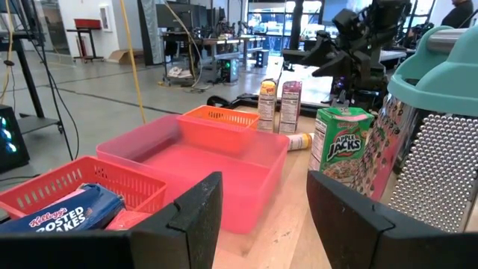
> To line the hand up with the red-blue carton at (68,213), how far left or right, and how far up or down? A rough figure will do.
left 0.12m, down 0.04m
> Is the gap between the fingertips and the green carton at (340,146) smaller than 0.12m? True or false?
false
> Is the teal-handled grater at (429,150) at a distance of less than 0.46m from the tips of the gripper fingers? True or false?
true
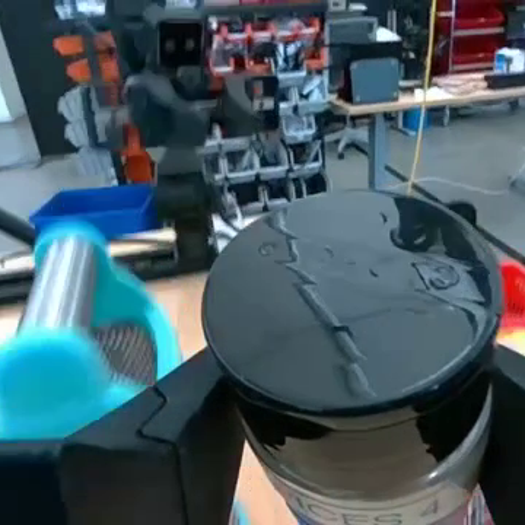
> Is the gap between the fingertips and the small spice jar at (349,336) smaller than 0.03m? True or false?
false
